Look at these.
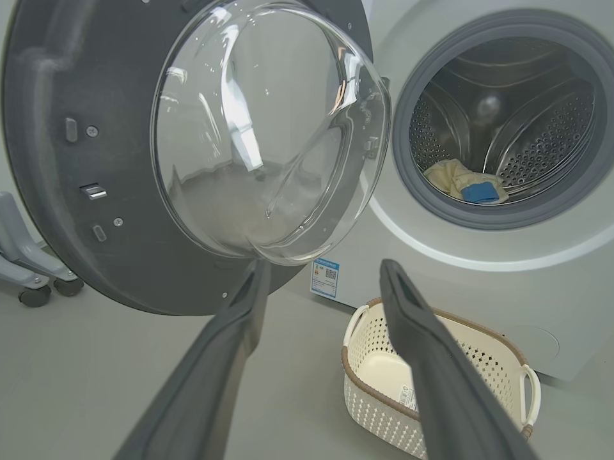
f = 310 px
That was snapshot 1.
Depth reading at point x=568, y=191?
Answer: about 17.6 inches
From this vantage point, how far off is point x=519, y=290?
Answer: about 21.2 inches
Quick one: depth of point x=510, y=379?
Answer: about 19.8 inches
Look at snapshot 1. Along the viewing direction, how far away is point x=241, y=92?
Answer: about 10.9 inches
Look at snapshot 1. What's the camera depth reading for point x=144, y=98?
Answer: about 9.5 inches
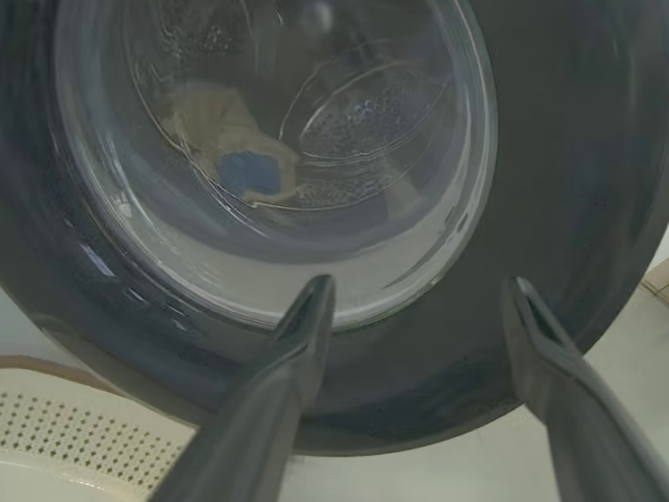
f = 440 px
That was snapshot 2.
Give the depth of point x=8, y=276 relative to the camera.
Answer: about 13.7 inches
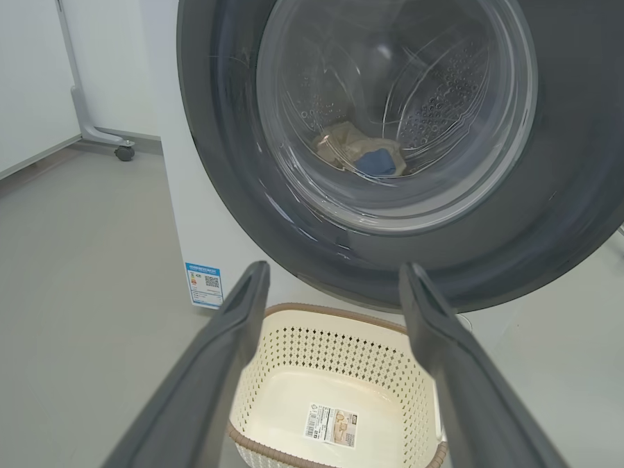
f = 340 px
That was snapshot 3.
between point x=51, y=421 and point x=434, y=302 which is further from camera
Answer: point x=51, y=421
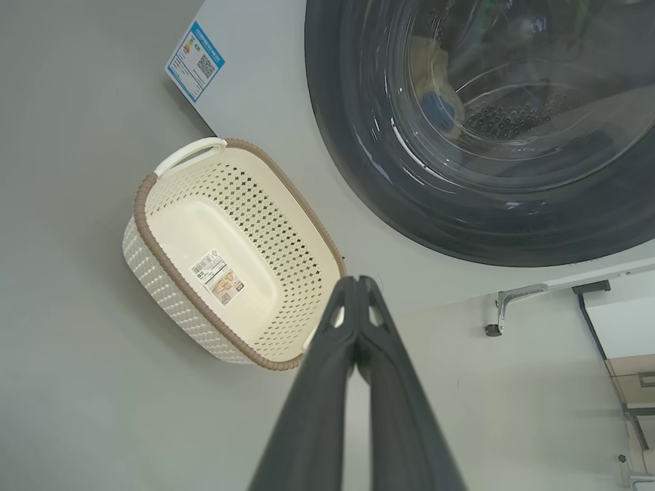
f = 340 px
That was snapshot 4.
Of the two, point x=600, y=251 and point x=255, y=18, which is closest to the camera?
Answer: point x=600, y=251
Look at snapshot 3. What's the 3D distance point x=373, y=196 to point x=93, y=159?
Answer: about 46.8 inches
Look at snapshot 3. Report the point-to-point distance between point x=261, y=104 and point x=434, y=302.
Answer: about 15.9 inches
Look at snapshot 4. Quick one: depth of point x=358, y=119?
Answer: about 16.3 inches
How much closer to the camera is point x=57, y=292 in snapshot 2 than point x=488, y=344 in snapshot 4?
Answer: 33.3 inches
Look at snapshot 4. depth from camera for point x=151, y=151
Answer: about 21.7 inches
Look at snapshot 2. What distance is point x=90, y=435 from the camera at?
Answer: about 19.0 inches
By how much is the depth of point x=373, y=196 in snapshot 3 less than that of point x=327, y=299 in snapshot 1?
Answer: 12.7 inches
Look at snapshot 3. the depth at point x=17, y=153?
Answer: about 40.2 inches
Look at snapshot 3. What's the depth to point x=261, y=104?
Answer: about 16.9 inches
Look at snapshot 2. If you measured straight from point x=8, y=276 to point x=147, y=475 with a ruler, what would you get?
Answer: about 10.9 inches
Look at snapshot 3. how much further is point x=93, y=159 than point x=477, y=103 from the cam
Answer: about 33.9 inches
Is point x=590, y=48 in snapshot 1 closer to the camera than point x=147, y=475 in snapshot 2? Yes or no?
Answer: yes
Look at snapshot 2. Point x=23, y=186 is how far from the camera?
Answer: about 13.5 inches
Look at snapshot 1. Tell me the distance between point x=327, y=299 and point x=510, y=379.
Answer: about 16.9 inches
